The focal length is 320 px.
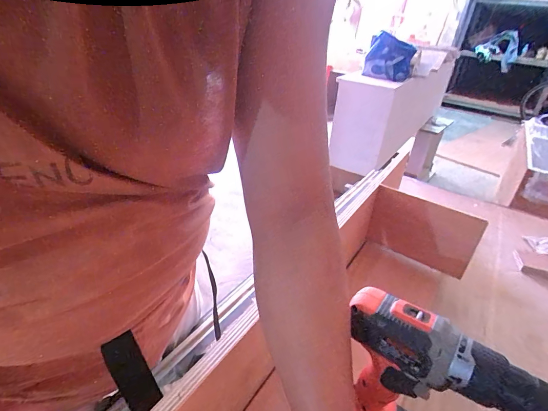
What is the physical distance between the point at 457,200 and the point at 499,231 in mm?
195

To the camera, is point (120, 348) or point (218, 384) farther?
point (218, 384)

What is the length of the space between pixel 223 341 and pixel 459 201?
0.988m

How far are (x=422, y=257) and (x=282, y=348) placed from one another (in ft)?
1.747

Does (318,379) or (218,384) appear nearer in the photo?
(318,379)

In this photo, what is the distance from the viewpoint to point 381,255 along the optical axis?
76.8cm

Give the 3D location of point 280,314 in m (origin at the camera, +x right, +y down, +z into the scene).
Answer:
(0.006, 0.101, 0.298)

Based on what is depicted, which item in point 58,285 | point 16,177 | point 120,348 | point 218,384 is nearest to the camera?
point 16,177

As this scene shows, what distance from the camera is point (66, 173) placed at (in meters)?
0.183

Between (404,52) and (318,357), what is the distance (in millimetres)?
1439

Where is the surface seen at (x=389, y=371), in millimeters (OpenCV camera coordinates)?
(123, 178, 344)

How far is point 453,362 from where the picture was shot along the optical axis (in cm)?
28.7

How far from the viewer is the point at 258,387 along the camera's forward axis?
44.4 cm

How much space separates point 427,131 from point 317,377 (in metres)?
2.260

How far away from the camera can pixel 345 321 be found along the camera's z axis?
0.294 meters

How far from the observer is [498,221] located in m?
0.927

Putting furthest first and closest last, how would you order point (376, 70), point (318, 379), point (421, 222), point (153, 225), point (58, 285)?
point (376, 70), point (421, 222), point (318, 379), point (153, 225), point (58, 285)

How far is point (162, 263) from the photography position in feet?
0.889

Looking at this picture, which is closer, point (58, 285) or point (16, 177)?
point (16, 177)

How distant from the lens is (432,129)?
2143 millimetres

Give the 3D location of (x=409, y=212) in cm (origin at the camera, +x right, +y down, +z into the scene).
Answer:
(30.3, 1.7, 72.1)

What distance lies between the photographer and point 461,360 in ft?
0.933

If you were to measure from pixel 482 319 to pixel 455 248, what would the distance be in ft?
0.486
